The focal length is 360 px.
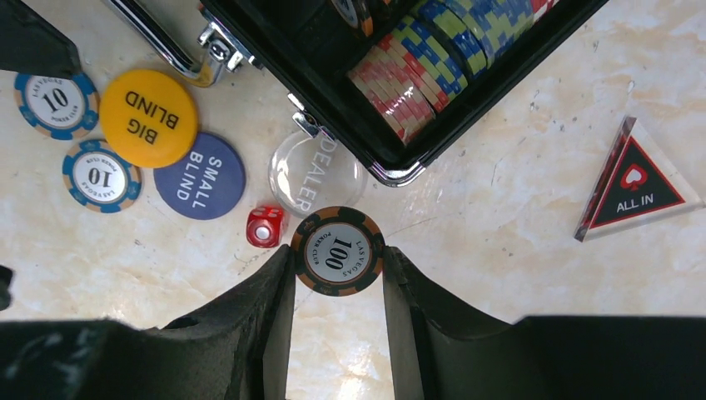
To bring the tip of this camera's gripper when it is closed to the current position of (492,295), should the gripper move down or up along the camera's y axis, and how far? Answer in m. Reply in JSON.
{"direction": "down", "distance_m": 0.037}

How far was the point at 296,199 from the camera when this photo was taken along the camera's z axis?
19.6cm

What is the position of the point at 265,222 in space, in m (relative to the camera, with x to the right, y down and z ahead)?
(-0.045, 0.011, 0.186)

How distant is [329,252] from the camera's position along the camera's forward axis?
0.148 meters

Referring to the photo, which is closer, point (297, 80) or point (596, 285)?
point (297, 80)

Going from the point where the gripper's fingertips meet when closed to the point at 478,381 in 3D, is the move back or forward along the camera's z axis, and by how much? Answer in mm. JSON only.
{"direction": "back", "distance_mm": 99}

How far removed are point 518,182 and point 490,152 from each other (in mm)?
25

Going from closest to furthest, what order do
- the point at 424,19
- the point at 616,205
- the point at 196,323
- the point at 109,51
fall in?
the point at 196,323, the point at 424,19, the point at 109,51, the point at 616,205

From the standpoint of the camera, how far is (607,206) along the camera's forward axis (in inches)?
7.96

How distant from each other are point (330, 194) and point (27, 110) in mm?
159

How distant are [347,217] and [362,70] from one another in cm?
5.9

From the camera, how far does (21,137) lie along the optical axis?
186 mm

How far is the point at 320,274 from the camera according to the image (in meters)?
0.151

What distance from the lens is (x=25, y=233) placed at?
0.660 ft

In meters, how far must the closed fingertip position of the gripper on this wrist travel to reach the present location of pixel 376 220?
0.059

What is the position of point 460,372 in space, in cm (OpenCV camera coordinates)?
(1.5, 2.4, 5.1)

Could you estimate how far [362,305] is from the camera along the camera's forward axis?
0.220 meters

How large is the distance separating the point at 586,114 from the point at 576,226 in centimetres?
6.4

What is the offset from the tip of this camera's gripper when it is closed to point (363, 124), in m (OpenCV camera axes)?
(0.008, -0.054, 0.005)

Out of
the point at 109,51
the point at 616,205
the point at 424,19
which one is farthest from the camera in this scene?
the point at 616,205

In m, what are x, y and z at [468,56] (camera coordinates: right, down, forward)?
(0.044, -0.056, 0.137)

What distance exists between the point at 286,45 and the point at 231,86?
0.171ft

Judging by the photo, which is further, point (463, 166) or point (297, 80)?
point (463, 166)

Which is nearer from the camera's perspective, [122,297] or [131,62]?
[131,62]

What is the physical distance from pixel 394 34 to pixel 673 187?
184 millimetres

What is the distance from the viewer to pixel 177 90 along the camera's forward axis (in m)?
0.177

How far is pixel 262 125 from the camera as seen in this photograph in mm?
188
